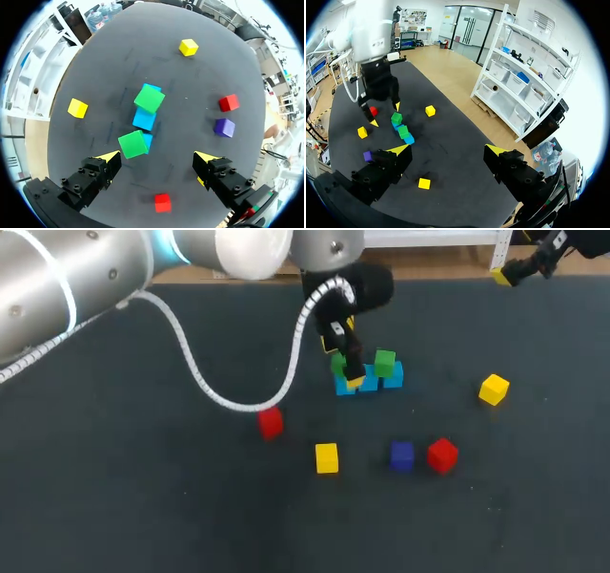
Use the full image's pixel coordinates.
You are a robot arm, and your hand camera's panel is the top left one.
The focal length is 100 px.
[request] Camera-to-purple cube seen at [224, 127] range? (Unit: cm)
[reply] 15.7 cm
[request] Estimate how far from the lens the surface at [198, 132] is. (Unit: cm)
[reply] 18.3 cm
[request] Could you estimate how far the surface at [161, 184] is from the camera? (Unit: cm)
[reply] 16.6 cm
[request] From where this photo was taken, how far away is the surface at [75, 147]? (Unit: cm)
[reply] 16.4 cm
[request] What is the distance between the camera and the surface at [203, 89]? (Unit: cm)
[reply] 19.5 cm
